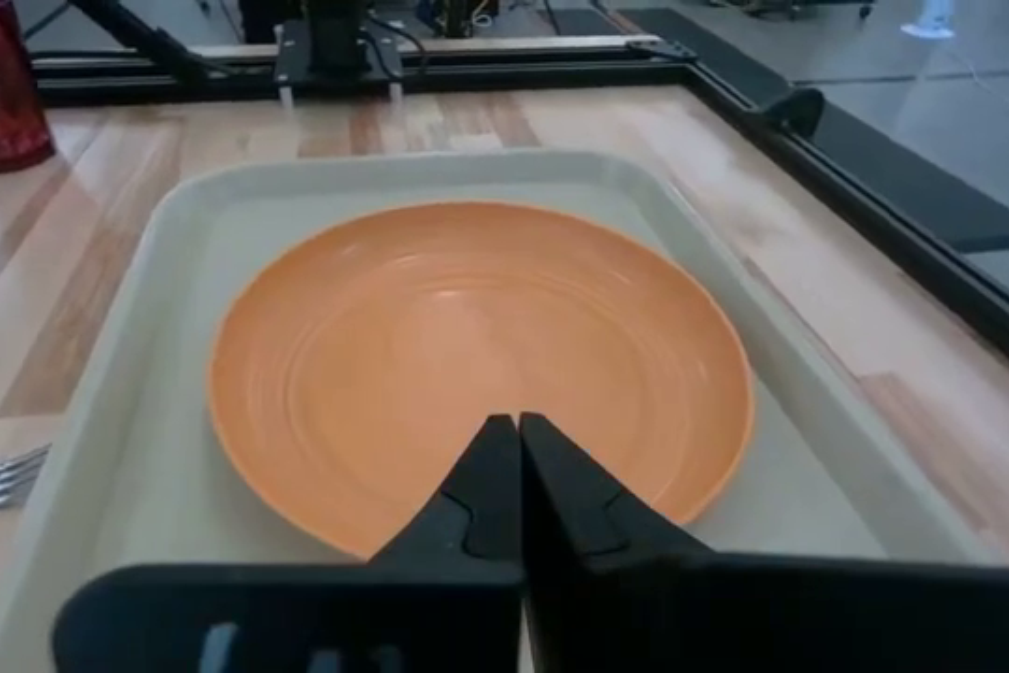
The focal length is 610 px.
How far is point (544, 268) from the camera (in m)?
0.364
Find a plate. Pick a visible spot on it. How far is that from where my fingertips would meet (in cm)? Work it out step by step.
Where the fingertips would meet: at (513, 444), depth ~ 10.9 cm
Plate: at (451, 315), depth ~ 35.1 cm
Ahead = object depth - fingertip depth = 35.1 - 10.9 = 24.2 cm
Right of the fingertips ~ -1.2 cm
Down from the fingertips ~ -3.3 cm
Straight-line distance = sqrt(ahead**2 + right**2 + down**2) = sqrt(24.2**2 + (-1.2)**2 + (-3.3)**2) = 24.5 cm
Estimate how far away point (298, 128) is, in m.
0.558
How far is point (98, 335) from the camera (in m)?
0.345
